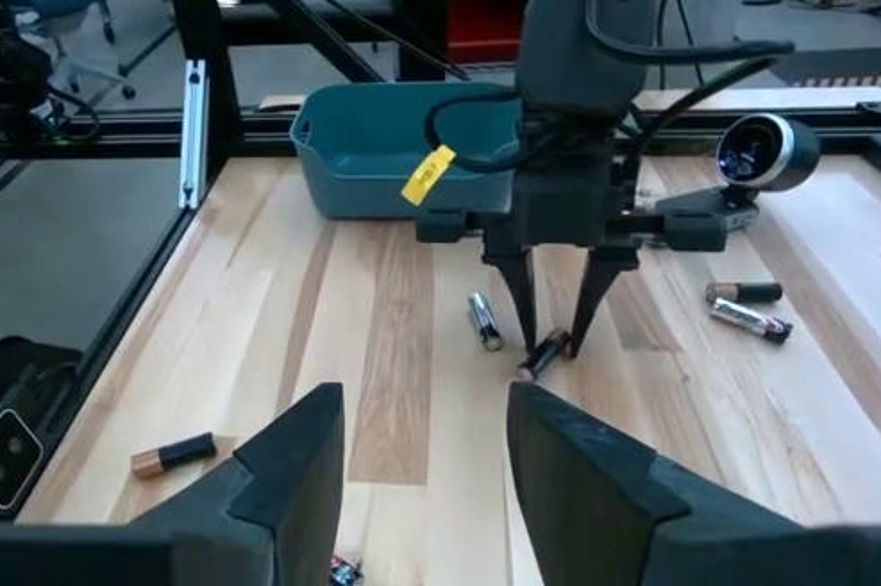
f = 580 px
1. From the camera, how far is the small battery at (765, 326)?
I'd say 0.396 metres.
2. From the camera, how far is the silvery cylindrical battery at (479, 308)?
I'd say 0.425 metres.
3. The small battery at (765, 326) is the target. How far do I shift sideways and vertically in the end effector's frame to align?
The alignment correction needed for the small battery at (765, 326) in gripper coordinates is 0.263 metres to the right and 0.093 metres down.
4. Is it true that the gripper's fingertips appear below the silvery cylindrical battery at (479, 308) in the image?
Yes.
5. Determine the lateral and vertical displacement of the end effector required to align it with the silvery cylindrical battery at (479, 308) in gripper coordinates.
The gripper should go 0.071 metres to the right and 0.092 metres down.
